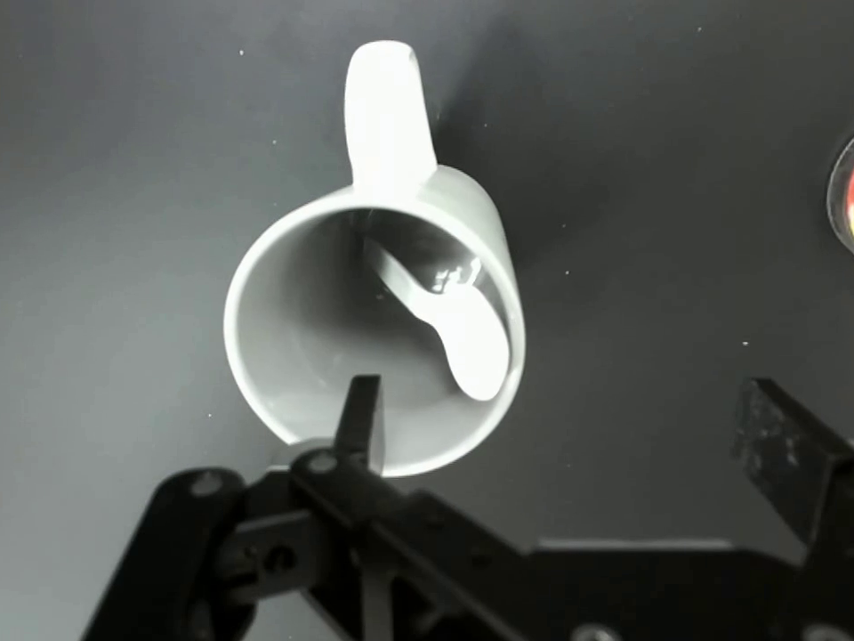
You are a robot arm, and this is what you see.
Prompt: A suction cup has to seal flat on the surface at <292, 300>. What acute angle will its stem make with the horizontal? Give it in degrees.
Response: 0 degrees

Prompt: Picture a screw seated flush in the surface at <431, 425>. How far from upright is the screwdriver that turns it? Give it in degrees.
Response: 87 degrees

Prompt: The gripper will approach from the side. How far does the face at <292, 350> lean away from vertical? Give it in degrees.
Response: 0 degrees

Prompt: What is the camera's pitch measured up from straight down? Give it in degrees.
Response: 23 degrees

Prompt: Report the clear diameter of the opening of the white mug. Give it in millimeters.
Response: 78 mm

